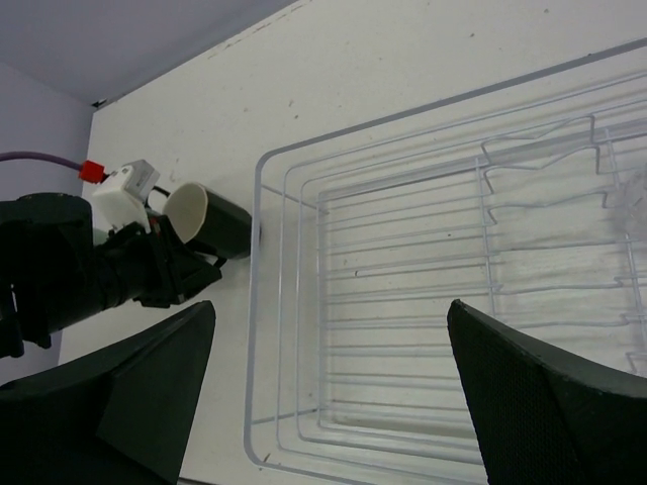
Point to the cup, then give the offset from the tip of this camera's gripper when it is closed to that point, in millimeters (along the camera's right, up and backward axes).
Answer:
(207, 220), offset (-143, 51, -313)

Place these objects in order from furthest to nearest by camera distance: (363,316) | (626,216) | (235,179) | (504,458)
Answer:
(235,179)
(363,316)
(626,216)
(504,458)

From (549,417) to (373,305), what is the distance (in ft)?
1.223

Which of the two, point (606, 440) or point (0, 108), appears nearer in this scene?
point (606, 440)

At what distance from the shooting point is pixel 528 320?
1.200 ft

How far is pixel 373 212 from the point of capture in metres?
0.473

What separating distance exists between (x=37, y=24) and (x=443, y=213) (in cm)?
78.2

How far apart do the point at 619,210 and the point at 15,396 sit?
42.0 centimetres

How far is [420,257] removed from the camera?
0.433 metres

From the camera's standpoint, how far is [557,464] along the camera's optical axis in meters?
0.075

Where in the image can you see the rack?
(256, 303)

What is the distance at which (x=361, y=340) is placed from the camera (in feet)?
1.469

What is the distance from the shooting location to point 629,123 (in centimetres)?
35.5

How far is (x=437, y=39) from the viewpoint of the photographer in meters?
0.477

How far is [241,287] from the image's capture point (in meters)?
0.555

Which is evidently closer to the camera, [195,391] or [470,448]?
[195,391]

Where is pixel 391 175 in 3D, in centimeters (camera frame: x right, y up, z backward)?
(7.1, 8.6, -46.7)

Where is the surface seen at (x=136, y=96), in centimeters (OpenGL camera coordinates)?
(-40.0, 31.3, -81.0)

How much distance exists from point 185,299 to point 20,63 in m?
0.724
